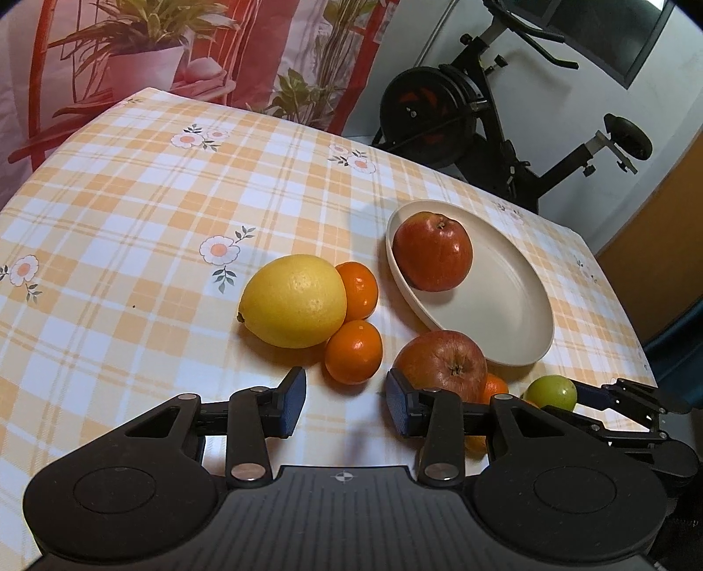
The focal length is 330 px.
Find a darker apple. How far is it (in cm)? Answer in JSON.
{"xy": [433, 252], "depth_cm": 24.9}
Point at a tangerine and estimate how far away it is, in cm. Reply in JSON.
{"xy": [355, 349], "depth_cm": 19.0}
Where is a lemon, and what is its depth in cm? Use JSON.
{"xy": [294, 302], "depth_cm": 17.6}
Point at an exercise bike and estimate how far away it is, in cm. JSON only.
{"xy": [433, 110], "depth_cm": 117.5}
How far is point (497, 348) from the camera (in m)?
0.27
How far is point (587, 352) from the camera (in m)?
0.33
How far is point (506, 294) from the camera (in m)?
0.32
